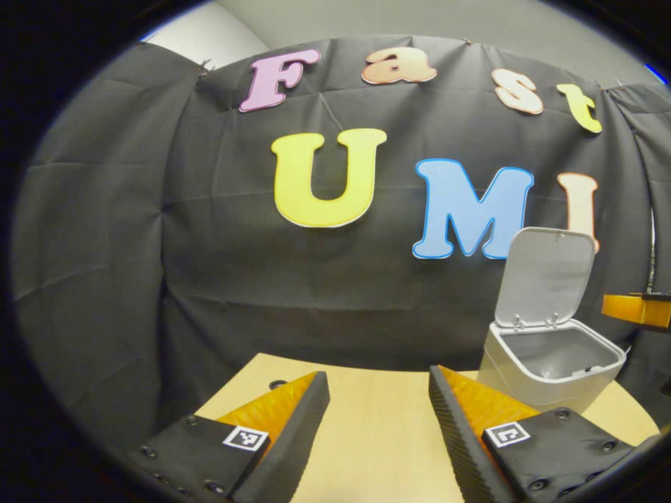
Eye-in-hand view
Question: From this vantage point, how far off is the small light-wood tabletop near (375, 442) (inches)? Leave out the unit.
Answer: 14.8

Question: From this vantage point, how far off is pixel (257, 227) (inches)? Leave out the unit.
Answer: 30.4

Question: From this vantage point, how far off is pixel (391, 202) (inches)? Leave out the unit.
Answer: 27.4

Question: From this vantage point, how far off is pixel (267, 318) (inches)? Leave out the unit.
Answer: 31.4

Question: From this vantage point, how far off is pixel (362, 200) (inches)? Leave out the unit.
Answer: 27.6

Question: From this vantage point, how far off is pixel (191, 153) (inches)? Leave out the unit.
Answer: 32.3

